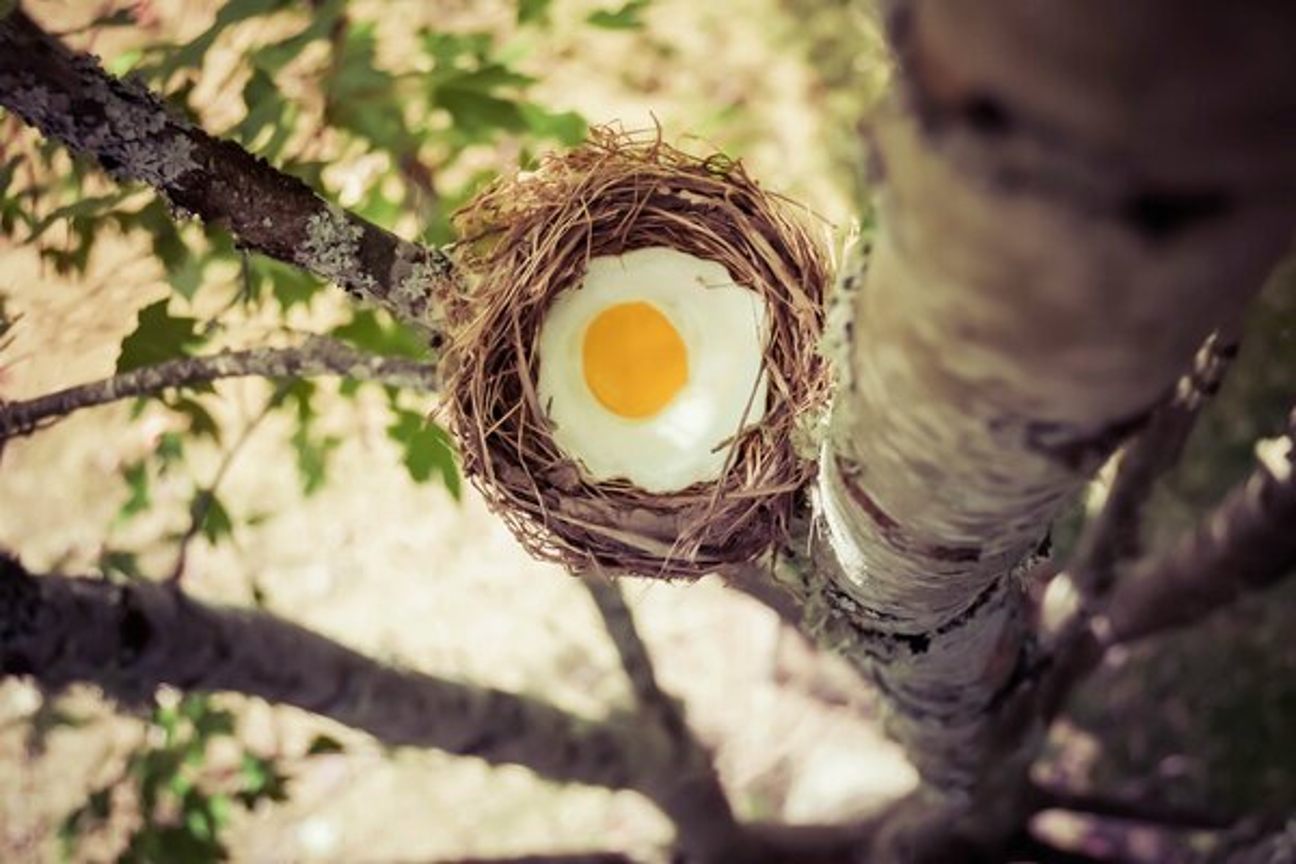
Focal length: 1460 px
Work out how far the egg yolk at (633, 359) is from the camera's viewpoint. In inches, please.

21 inches

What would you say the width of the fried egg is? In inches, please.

3 inches

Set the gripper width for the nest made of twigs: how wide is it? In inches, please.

6 inches

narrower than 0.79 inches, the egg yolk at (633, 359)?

no

